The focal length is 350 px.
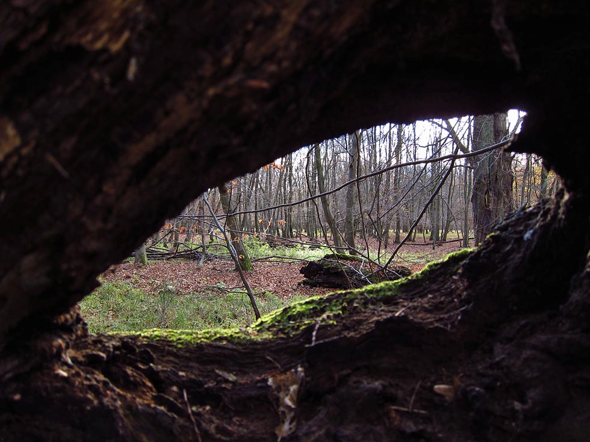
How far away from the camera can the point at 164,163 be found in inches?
41.4

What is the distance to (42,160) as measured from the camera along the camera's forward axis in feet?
3.06

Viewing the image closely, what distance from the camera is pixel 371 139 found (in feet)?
25.0

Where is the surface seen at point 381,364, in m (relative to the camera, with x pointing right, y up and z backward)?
(0.41, -0.68, -1.65)

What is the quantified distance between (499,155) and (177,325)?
6.05 meters

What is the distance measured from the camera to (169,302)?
7.43 metres

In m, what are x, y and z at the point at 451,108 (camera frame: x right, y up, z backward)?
(0.70, 0.50, -1.56)

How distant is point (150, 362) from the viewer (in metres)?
1.64

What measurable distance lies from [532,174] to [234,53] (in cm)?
788

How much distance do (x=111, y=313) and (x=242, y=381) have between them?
6.38 meters

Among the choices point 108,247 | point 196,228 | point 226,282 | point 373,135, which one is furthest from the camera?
point 196,228

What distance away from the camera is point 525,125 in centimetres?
158

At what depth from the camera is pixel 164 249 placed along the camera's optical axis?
14141 mm

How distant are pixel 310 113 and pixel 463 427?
1403 mm

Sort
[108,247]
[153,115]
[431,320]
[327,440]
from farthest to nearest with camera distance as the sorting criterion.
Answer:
[431,320] → [327,440] → [108,247] → [153,115]

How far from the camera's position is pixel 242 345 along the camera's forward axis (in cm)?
178

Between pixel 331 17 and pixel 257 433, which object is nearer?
pixel 331 17

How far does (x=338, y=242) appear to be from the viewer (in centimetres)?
1149

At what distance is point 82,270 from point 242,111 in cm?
76

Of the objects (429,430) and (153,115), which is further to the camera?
(429,430)

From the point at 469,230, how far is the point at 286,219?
19.0m

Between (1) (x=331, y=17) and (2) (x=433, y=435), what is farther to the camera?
(2) (x=433, y=435)

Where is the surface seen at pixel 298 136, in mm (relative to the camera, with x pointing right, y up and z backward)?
(13, 331, -1373)
